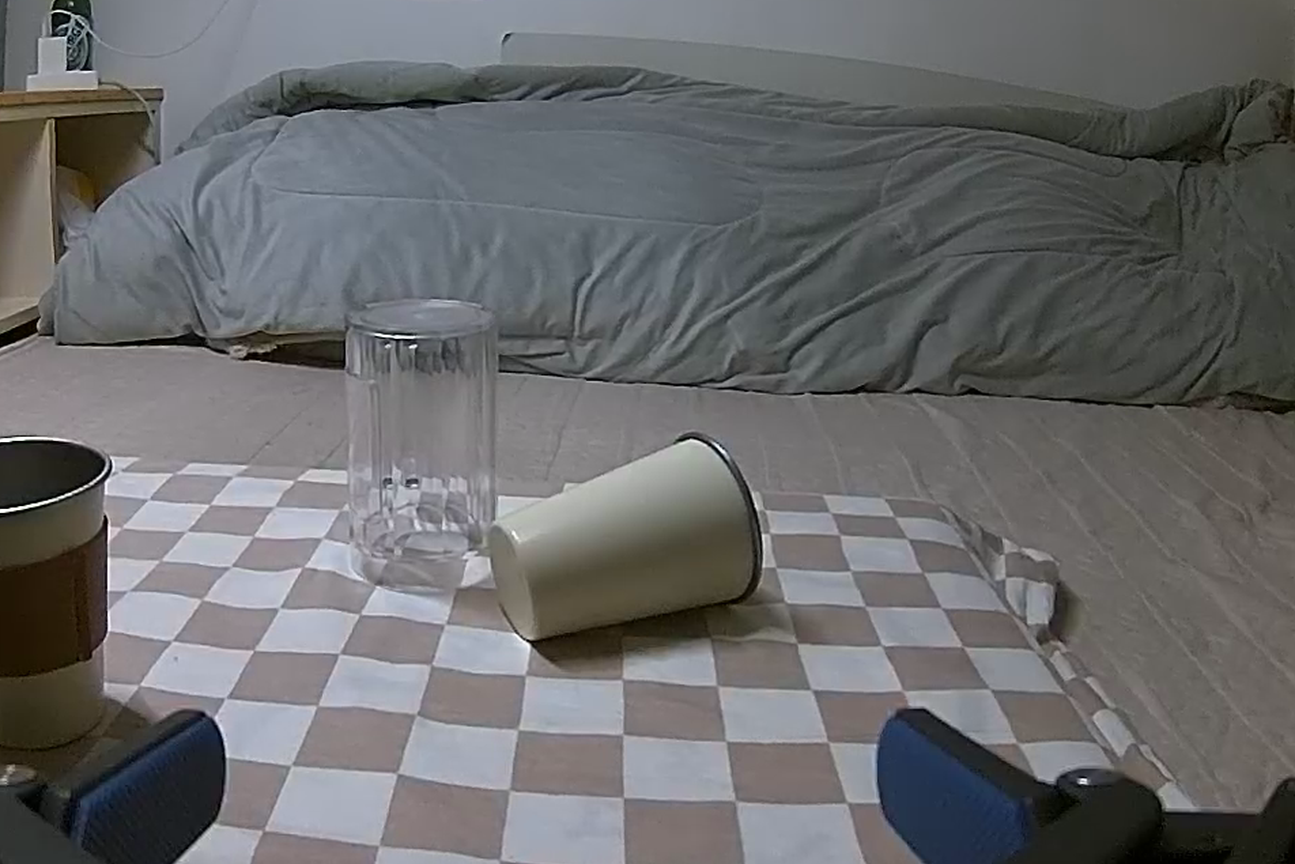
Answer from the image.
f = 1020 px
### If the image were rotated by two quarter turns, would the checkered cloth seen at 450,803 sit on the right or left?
right

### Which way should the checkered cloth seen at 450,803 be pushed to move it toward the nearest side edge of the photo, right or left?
left

